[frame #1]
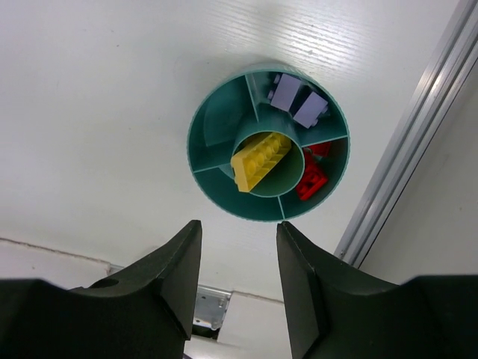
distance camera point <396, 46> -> approximately 30.5 cm
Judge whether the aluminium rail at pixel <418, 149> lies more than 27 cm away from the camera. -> yes
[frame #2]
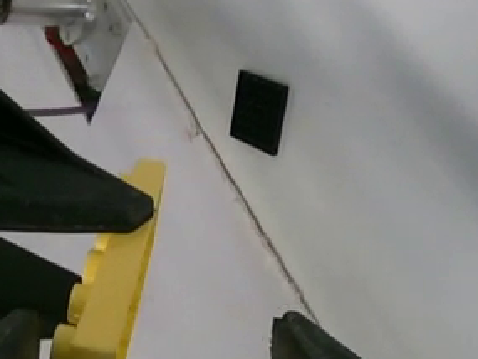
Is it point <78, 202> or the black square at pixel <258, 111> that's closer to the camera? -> point <78, 202>
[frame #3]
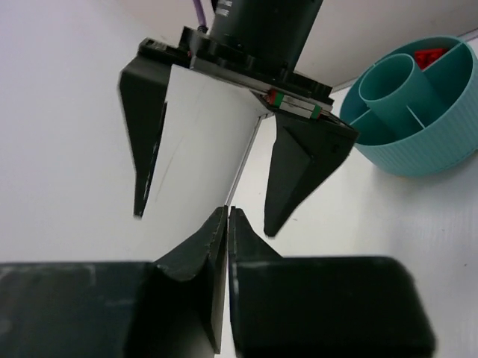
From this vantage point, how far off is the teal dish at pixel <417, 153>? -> approximately 30.8 cm
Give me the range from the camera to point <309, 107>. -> approximately 15.7 cm
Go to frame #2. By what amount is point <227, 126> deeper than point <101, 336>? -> approximately 35.3 cm
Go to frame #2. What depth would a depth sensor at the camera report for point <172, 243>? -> approximately 54.9 cm
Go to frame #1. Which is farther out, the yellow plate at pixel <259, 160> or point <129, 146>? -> point <129, 146>
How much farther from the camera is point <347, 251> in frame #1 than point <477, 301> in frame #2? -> 11.2 cm
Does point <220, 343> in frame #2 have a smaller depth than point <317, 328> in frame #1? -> no
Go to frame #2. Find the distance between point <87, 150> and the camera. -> approximately 65.3 cm
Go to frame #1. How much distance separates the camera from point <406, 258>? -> approximately 38.2 cm
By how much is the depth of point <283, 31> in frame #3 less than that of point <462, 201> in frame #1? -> 16.0 cm
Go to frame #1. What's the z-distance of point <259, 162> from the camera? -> approximately 25.7 cm
